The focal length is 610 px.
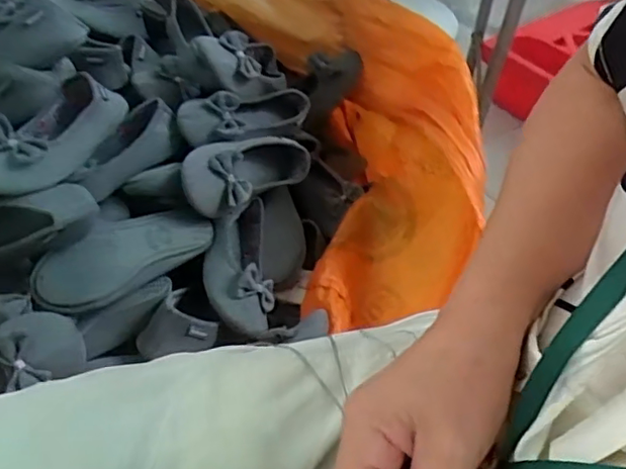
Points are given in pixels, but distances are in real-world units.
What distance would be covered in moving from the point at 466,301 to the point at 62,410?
230 millimetres

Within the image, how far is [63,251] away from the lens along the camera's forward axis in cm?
74.7

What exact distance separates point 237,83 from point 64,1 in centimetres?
34.9

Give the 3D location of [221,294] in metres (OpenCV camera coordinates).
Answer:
(-0.120, 0.079, 0.792)

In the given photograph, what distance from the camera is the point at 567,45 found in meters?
1.404

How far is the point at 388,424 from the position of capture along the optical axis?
0.909 ft

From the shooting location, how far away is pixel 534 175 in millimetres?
350

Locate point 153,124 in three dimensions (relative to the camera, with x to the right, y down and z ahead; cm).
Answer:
(-23.1, -15.9, 86.9)

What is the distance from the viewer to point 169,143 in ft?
2.885

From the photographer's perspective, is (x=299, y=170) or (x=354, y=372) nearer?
(x=354, y=372)

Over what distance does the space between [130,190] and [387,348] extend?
0.552m

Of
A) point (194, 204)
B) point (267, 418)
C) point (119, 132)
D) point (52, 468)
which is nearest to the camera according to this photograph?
point (52, 468)

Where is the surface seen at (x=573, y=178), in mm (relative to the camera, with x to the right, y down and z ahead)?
(142, -31, 339)

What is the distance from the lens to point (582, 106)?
35.5 centimetres

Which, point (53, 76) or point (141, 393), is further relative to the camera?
point (53, 76)

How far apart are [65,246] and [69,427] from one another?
46.2 centimetres

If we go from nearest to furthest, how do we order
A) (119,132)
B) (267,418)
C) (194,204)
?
(267,418), (194,204), (119,132)

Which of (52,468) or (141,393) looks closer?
(52,468)

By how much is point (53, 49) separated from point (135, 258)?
32.3 cm

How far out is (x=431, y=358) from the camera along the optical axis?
11.41 inches

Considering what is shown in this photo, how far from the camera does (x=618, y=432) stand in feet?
0.726

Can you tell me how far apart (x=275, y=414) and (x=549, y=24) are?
143.4 centimetres

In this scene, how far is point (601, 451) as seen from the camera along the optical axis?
226 millimetres
